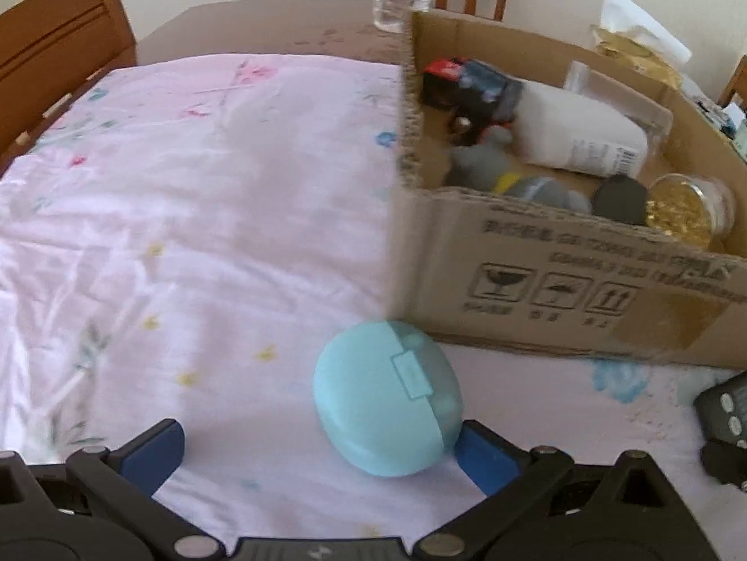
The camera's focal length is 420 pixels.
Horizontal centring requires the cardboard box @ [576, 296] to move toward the left.
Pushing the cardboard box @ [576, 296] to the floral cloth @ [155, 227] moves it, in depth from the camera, farther
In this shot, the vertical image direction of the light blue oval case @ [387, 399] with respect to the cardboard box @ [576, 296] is down.
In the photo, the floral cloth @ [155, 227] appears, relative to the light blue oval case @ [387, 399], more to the left.
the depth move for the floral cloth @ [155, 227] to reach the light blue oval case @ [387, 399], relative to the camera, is closer
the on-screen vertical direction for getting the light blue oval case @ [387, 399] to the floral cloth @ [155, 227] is up
